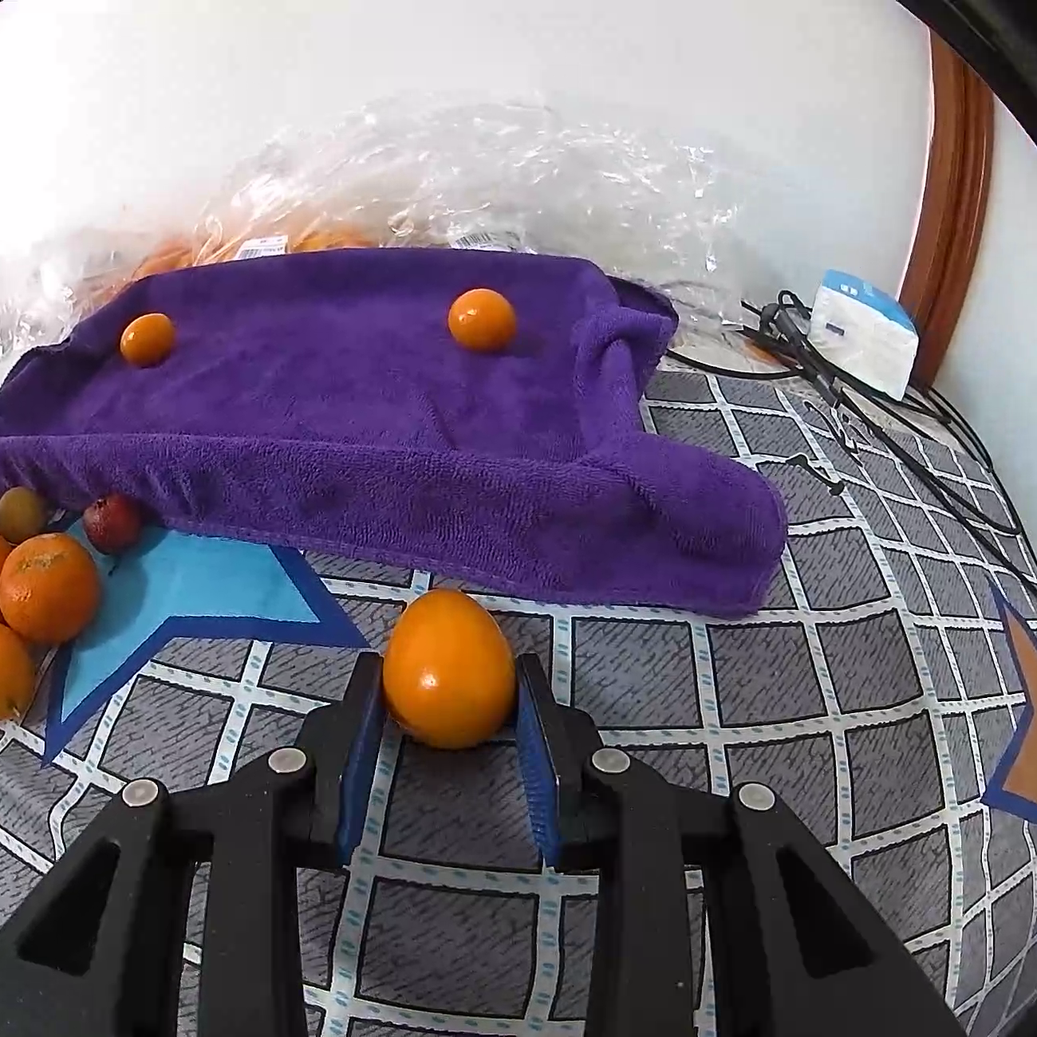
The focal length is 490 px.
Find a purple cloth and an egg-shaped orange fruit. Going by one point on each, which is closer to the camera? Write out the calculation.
Purple cloth: at (317, 408), depth ≈ 20.0 cm
Egg-shaped orange fruit: at (449, 660), depth ≈ 10.1 cm
Depths: 10.1 < 20.0
Closer to the camera: egg-shaped orange fruit
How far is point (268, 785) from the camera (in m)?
0.068
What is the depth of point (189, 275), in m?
0.280
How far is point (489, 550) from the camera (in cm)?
13.7
